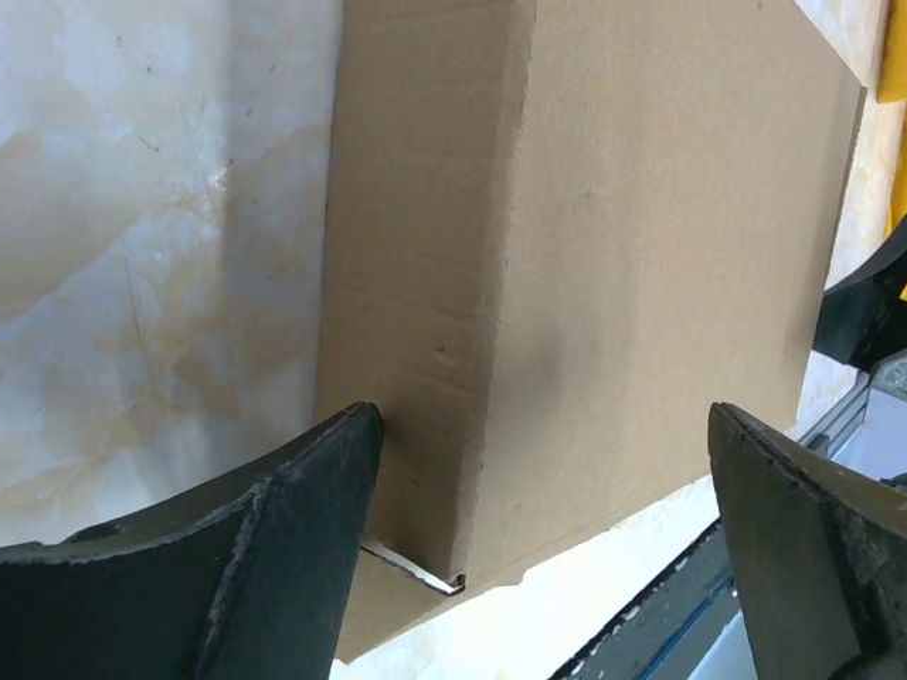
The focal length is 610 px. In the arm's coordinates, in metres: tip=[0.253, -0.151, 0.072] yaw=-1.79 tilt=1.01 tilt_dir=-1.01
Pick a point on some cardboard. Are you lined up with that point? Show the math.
Cardboard: pixel (593, 145)
Where the gripper would land, going straight down: (539, 418)
Error right in the picture ≈ 0.015 m
Error up in the picture ≈ 0.065 m
Picture right, in the arm's axes = (cos(yaw), sin(yaw)) = (cos(-1.79), sin(-1.79)) = (-0.217, -0.976)
Picture up, in the arm's axes = (-sin(yaw), cos(yaw)) = (0.976, -0.217)
Move = error right · picture right + error up · picture up = 0.015 · (-0.217, -0.976) + 0.065 · (0.976, -0.217) = (0.060, -0.029) m
New position = tip + move = (0.253, -0.151) + (0.060, -0.029) = (0.313, -0.180) m
Length of the move = √(0.060² + (-0.029)²) = 0.067 m
Lined up (within 0.02 m)? 0.067 ≥ 0.02, so no
